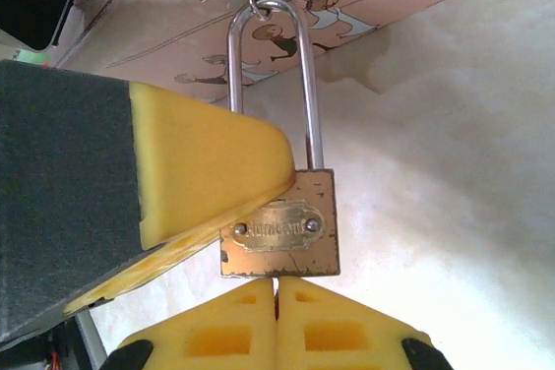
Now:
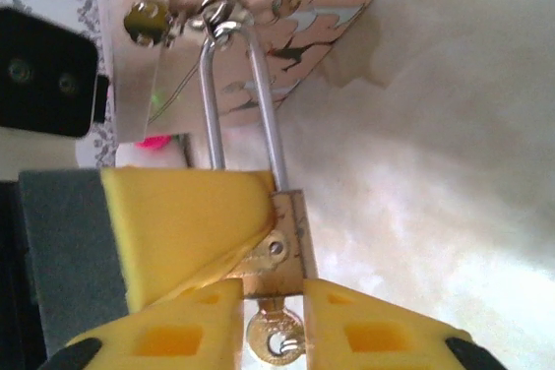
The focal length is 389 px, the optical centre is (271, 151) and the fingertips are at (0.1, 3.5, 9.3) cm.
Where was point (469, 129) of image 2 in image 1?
[458, 148]
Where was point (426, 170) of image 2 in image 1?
[402, 176]
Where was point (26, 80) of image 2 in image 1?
out of view
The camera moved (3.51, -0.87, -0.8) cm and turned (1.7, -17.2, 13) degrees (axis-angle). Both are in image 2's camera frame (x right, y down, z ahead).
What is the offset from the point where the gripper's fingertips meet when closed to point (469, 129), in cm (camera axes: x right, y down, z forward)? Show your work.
In image 1: (458, 148)
Lens distortion: small
Without the rotation = (458, 148) rotated by (-1.7, 17.2, -13) degrees = (625, 93)
Shift in x = 625 - 469 = 156 px
Pixels from centre = 625 - 271 = 354 px
Depth = (focal length * move right - pixels from centre * move ahead) / shift = (389 * 3.51 - 354 * (-0.8)) / 156 = (1365.39 - (-283.2)) / 156 = 1648.59 / 156 = 10.6 cm
Right of the camera = (x - centre x) * depth / focal length = (469 - 271) * 10.6 / 389 = 5.4 cm
Down from the camera = (y - centre y) * depth / focal length = (129 - 151) * 10.6 / 389 = -0.6 cm
Offset = (right, down, depth) - fingertips = (5.4, -0.6, 10.6) - (0.1, 3.5, 9.3) = (5.3, -4.1, 1.3) cm
Between the fingers? no
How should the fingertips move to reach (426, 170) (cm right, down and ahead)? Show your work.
In image 1: (402, 176)
Lens distortion: small
Without the rotation = (402, 176) rotated by (-1.7, 17.2, -13) degrees = (555, 143)
Shift in x = 555 - 426 = 129 px
Pixels from centre = 555 - 271 = 284 px
Depth = (focal length * move right - pixels from centre * move ahead) / shift = (389 * 3.51 - 284 * (-0.8)) / 129 = (1365.39 - (-227.2)) / 129 = 1592.59 / 129 = 12.3 cm
Right of the camera = (x - centre x) * depth / focal length = (426 - 271) * 12.3 / 389 = 4.9 cm
Down from the camera = (y - centre y) * depth / focal length = (170 - 151) * 12.3 / 389 = 0.6 cm
Offset = (right, down, depth) - fingertips = (4.9, 0.6, 12.3) - (0.1, 3.5, 9.3) = (4.8, -2.9, 3.0) cm
Between the fingers? no
